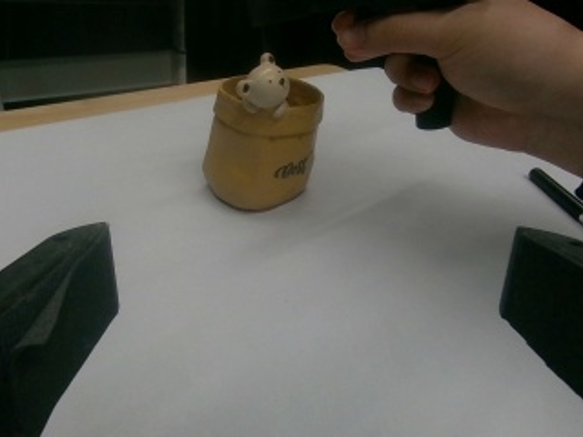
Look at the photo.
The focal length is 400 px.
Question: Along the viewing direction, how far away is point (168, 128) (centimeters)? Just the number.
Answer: 38.7

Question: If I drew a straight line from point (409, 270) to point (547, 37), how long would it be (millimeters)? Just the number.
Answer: 147

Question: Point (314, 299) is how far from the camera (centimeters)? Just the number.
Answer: 22.9

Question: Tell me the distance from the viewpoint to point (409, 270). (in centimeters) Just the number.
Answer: 26.4

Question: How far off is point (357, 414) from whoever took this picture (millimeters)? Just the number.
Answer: 176

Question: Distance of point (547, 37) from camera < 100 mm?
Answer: No.

